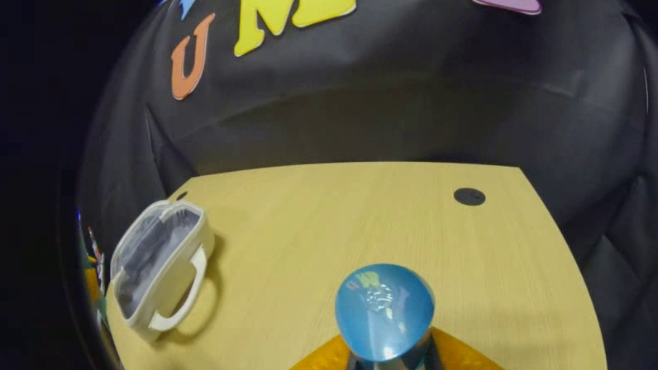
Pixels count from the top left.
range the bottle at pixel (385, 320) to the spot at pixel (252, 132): 0.699 m.
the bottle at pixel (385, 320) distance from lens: 0.079 m.
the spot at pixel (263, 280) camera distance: 0.333 m.
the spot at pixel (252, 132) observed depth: 0.704 m.
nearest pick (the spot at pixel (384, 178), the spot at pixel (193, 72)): The spot at pixel (384, 178).
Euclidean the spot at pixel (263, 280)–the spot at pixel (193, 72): 0.750 m.
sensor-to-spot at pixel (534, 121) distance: 0.444 m.
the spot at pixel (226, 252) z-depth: 0.410 m.
